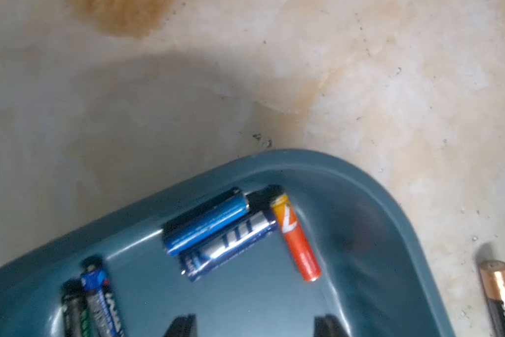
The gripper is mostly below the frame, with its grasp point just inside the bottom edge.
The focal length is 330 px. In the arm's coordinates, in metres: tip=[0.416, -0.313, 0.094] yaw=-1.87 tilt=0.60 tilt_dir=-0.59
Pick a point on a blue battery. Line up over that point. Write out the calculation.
Blue battery: pixel (201, 259)
Where the gripper would land: (237, 267)
Error right in the image ≈ -0.018 m
Error up in the image ≈ 0.007 m
Image right, in the arm's axes = (cos(yaw), sin(yaw)) = (cos(-1.87), sin(-1.87)) = (-0.295, -0.956)
Image up, in the arm's axes = (-sin(yaw), cos(yaw)) = (0.956, -0.295)
Move = error right × image right + error up × image up = -0.018 × (-0.295, -0.956) + 0.007 × (0.956, -0.295) = (0.012, 0.015) m
New position = tip + move = (0.416, -0.313) + (0.012, 0.015) = (0.428, -0.298) m
Length of the move = √(0.012² + 0.015²) = 0.019 m
Already lined up (within 0.02 m)? 0.019 < 0.02, so yes
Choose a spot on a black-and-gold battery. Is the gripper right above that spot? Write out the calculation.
Black-and-gold battery: pixel (494, 269)
Where the gripper would land: (237, 267)
Error right in the image ≈ 0.143 m
Error up in the image ≈ -0.006 m
Image right, in the arm's axes = (cos(yaw), sin(yaw)) = (cos(-1.87), sin(-1.87)) = (-0.295, -0.956)
Image up, in the arm's axes = (-sin(yaw), cos(yaw)) = (0.956, -0.295)
Move = error right × image right + error up × image up = 0.143 × (-0.295, -0.956) + (-0.006) × (0.956, -0.295) = (-0.048, -0.135) m
New position = tip + move = (0.416, -0.313) + (-0.048, -0.135) = (0.368, -0.448) m
Length of the move = √((-0.048)² + (-0.135)²) = 0.143 m
Lined up (within 0.02 m)? 0.143 ≥ 0.02, so no
